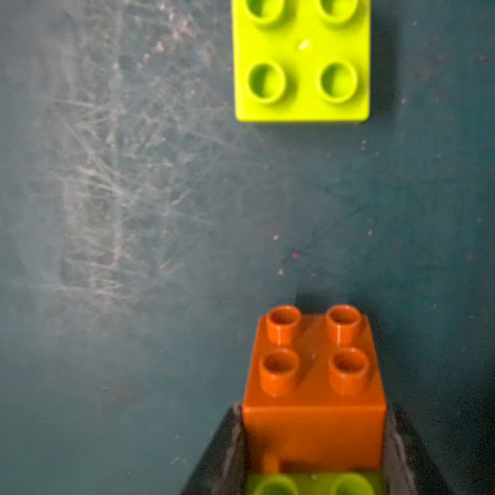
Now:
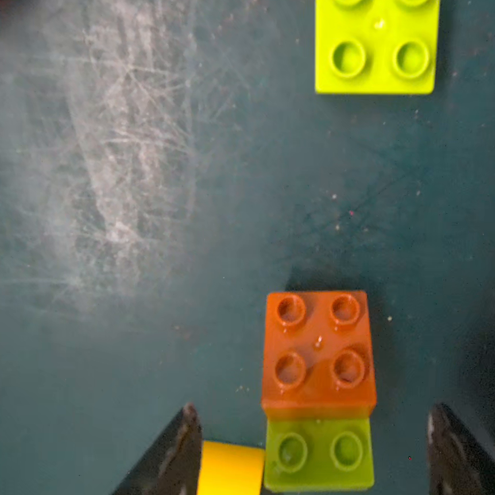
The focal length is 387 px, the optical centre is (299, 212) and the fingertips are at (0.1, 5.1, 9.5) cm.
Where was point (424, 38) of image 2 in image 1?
[352, 58]
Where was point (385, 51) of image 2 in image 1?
[309, 73]
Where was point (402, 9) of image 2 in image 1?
[327, 28]
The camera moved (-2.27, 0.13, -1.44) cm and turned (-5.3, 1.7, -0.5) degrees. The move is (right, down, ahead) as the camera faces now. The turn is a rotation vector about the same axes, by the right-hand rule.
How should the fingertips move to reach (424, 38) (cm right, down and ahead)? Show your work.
In image 1: (352, 58)
Lens distortion: small
Corrected for the turn = (352, 58) rotated by (5.3, -1.7, 0.5) degrees = (344, 16)
Parallax in x = 344 − 424 = -80 px
Pixels from centre = 344 − 299 = 45 px
Depth = (focal length × move right − pixels from centre × move ahead) ÷ parallax = (387 × (-2.27) − 45 × (-1.44)) ÷ (-80) = (-878.49 − (-64.8)) ÷ (-80) = -813.69 ÷ (-80) = 10.2 cm
Right of the camera ≈ 3.3 cm
Down from the camera ≈ -4.3 cm
Offset = (right, down, depth) − fingertips = (3.3, -4.3, 10.2) − (0.1, 5.1, 9.5) = (3.2, -9.4, 0.7) cm
Would the fingertips close on that exact spot? no
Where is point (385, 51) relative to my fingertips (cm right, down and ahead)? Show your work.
In image 1: (309, 73)
Lens distortion: small
Corrected for the turn = (309, 73) rotated by (5.3, -1.7, 0.5) degrees = (299, 31)
Parallax in x = 299 − 385 = -86 px
Pixels from centre = 299 − 299 = 0 px
Depth = (focal length × move right − pixels from centre × move ahead) ÷ parallax = (387 × (-2.27) − 0 × (-1.44)) ÷ (-86) = (-878.49 − 0) ÷ (-86) = -878.49 ÷ (-86) = 10.2 cm
Right of the camera ≈ 2.2 cm
Down from the camera ≈ -3.9 cm
Offset = (right, down, depth) − fingertips = (2.2, -3.9, 10.2) − (0.1, 5.1, 9.5) = (2.1, -9.0, 0.7) cm
Would the fingertips close on that exact spot? no
